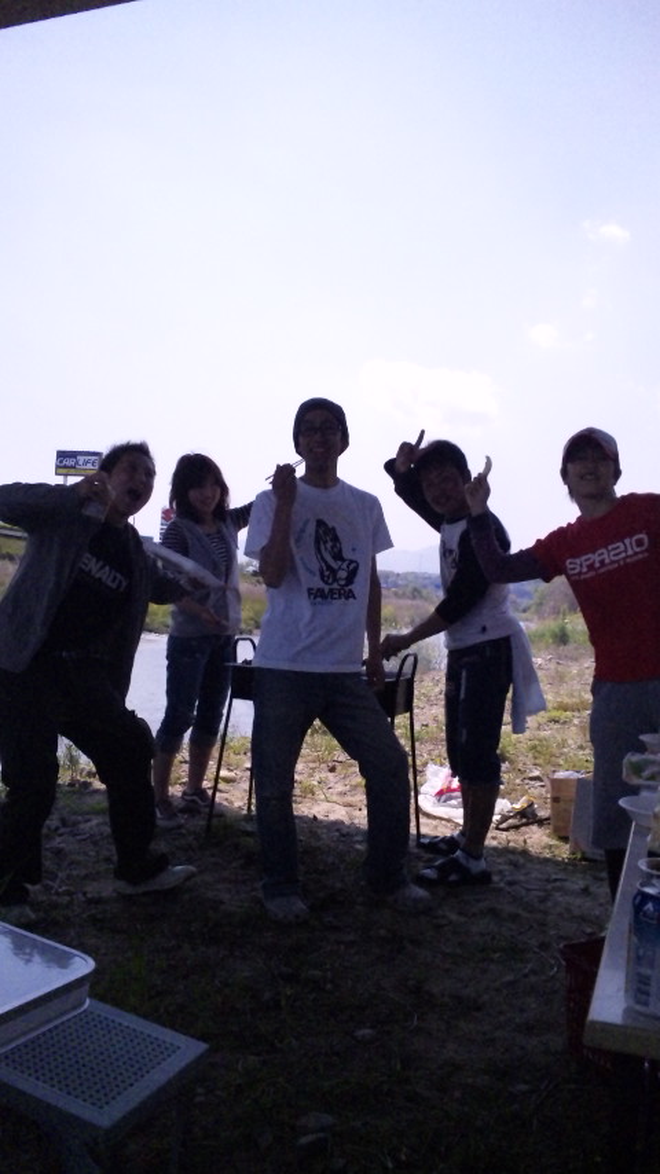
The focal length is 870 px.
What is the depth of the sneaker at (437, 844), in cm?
357.0
